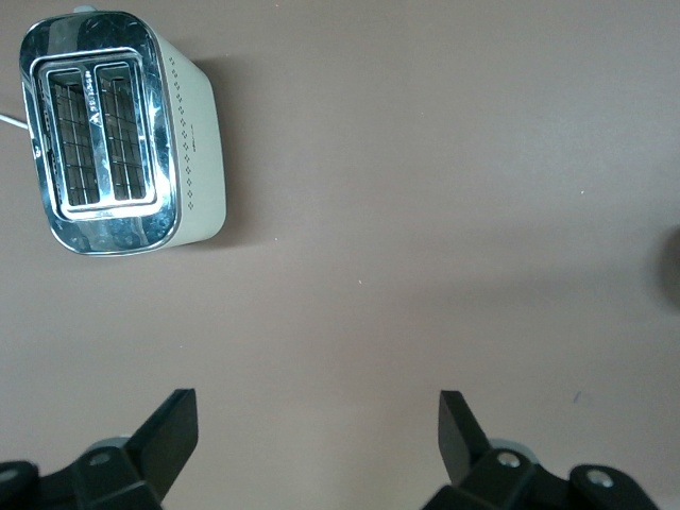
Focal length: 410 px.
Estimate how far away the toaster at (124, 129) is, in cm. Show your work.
True size: about 21.1 cm
Edges: (32, 143), (216, 116)
Apparent size = sqrt((216 - 32)^2 + (143 - 116)^2) = 186 px
Depth = focal length * true size / apparent size = 410 * 21.1 / 186 = 46.5 cm
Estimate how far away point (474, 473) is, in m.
0.10
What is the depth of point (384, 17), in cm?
56.6
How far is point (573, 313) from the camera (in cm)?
60.4
